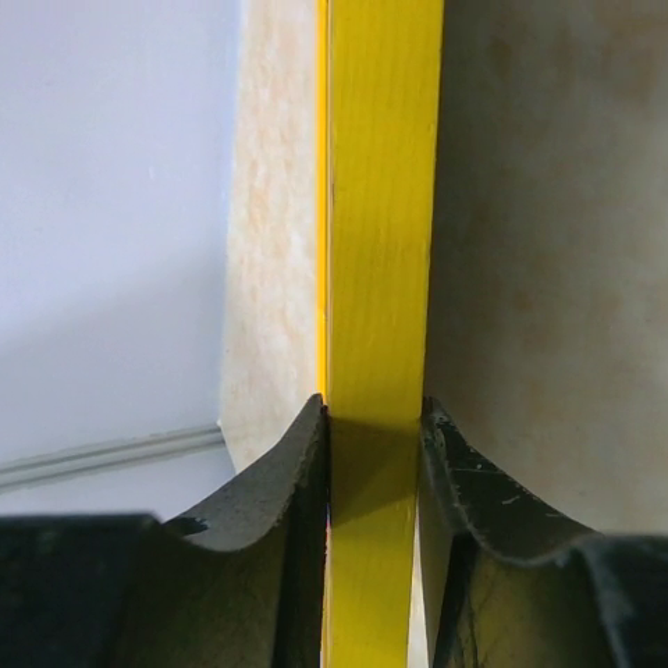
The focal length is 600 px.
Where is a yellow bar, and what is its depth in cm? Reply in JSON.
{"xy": [382, 61], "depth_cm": 10.7}
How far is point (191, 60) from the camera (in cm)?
64.0
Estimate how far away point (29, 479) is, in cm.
87.4
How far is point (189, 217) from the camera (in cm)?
75.0
